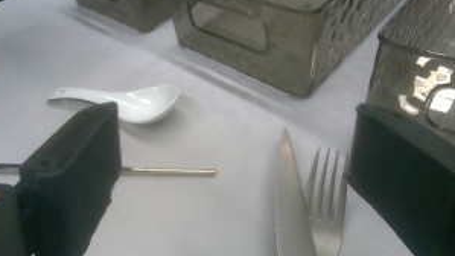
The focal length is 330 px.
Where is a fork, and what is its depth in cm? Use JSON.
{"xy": [324, 201], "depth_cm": 19.6}
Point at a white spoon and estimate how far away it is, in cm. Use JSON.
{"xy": [145, 104], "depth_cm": 27.5}
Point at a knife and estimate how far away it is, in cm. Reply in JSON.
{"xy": [295, 247], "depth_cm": 16.8}
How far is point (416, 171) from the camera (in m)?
0.075
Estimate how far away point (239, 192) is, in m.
0.208
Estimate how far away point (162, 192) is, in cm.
21.5
